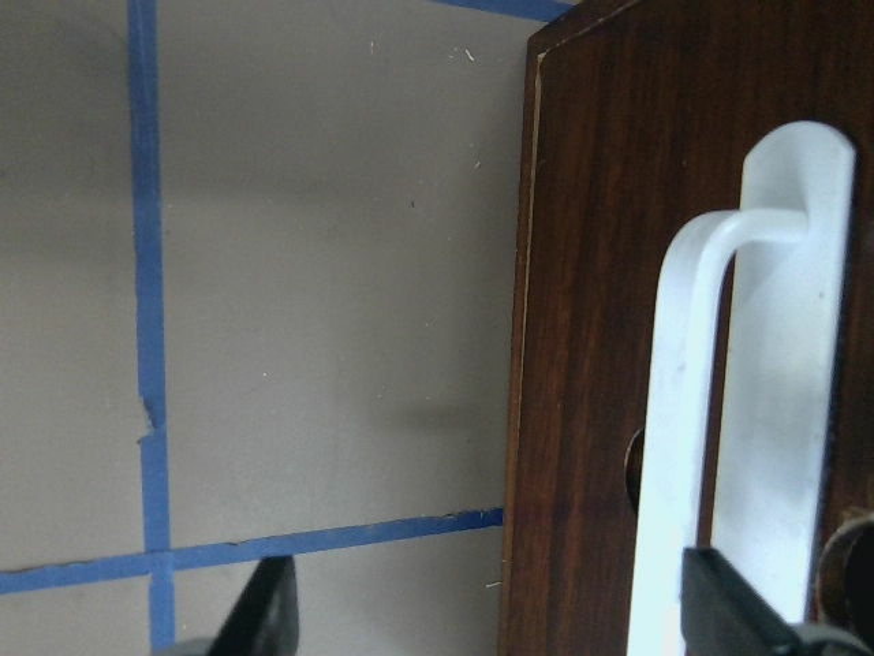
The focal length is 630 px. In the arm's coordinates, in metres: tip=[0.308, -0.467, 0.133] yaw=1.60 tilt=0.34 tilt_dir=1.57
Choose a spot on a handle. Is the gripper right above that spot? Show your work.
Handle: at (787, 231)
Going straight down, the gripper lands at: (365, 427)
Offset right in the picture ≈ 0.064 m
Offset up in the picture ≈ 0.081 m
Picture right, in the arm's axes = (cos(yaw), sin(yaw)) = (cos(1.60), sin(1.60)) = (-0.029, 1.000)
Picture up, in the arm's axes = (-sin(yaw), cos(yaw)) = (-1.000, -0.029)
Move = offset right * picture right + offset up * picture up = 0.064 * (-0.029, 1.000) + 0.081 * (-1.000, -0.029) = (-0.083, 0.062) m
New position = tip + move = (0.308, -0.467) + (-0.083, 0.062) = (0.225, -0.405) m
Distance to move = sqrt((-0.083)^2 + 0.062^2) = 0.104 m
Lined up (within 0.02 m)? 0.104 >= 0.02, so no
